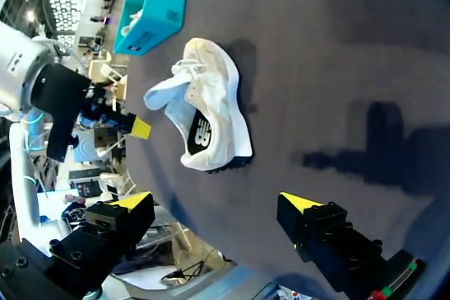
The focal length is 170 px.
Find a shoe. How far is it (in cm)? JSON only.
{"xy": [209, 106], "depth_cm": 26.9}
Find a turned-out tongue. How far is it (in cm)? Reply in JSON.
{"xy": [162, 91], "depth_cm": 26.7}
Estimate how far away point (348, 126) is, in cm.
19.6
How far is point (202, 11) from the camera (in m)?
0.396
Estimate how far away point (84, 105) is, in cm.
15.9
